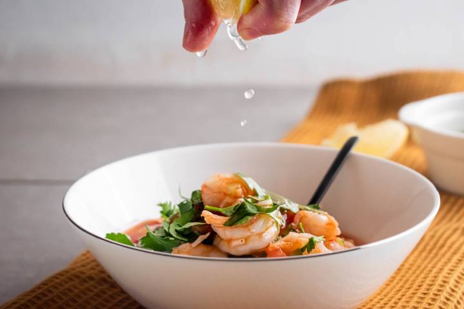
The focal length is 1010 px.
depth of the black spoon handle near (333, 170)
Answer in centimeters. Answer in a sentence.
The distance between the lens and the black spoon handle near (333, 170) is 62.3 centimeters.
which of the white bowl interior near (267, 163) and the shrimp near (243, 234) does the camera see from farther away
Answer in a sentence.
Checking the white bowl interior near (267, 163) against the shrimp near (243, 234), the farther from the camera turns out to be the white bowl interior.
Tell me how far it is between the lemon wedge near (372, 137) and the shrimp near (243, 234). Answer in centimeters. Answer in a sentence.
The straight-line distance between the lemon wedge near (372, 137) and the shrimp near (243, 234) is 27.8 centimeters.
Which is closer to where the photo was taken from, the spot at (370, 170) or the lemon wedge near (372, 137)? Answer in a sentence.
Weighing the spot at (370, 170) against the lemon wedge near (372, 137) for camera distance, the nearer is the spot at (370, 170).
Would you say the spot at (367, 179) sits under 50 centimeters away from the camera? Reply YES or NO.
NO.
